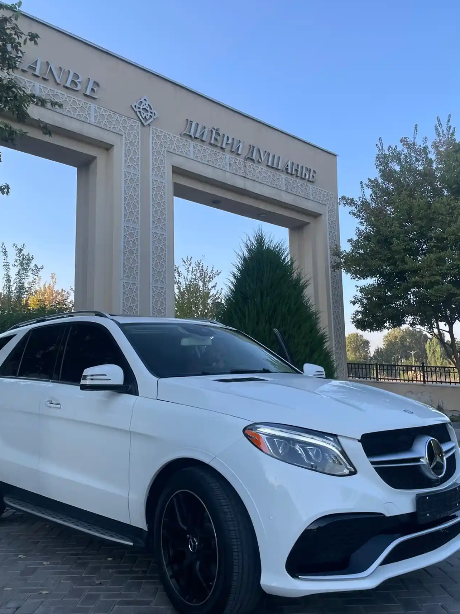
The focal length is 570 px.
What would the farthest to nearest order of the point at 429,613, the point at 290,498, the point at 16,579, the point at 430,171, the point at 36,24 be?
the point at 430,171, the point at 36,24, the point at 16,579, the point at 429,613, the point at 290,498

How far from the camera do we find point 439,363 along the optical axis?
44.9 meters

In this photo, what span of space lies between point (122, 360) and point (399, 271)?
14596 mm

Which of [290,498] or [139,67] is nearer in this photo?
[290,498]

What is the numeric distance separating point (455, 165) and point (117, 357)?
49.2 ft

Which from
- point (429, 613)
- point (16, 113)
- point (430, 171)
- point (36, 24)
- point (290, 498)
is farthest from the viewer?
point (430, 171)

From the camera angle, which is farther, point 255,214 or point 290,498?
point 255,214

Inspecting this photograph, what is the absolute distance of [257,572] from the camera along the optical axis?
108 inches

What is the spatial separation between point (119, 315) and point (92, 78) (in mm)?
11180

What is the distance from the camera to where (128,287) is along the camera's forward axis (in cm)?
1354

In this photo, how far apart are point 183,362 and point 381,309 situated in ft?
48.8

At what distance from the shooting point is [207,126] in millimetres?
16370

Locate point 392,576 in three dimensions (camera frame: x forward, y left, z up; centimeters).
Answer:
(265, -74, -122)

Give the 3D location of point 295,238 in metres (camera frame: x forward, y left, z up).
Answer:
(20.80, -2.35, 2.48)

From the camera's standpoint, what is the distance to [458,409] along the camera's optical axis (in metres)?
19.8

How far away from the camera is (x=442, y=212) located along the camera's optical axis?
15713 mm

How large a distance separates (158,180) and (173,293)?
9.70 feet

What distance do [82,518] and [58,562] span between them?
639mm

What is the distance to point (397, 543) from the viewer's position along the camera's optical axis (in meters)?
2.72

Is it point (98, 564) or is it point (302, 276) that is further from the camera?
point (302, 276)

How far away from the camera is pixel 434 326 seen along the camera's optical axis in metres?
17.4

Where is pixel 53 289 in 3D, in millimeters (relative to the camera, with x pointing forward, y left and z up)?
(37605, 11687, 1133)

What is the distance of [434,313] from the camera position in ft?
54.3
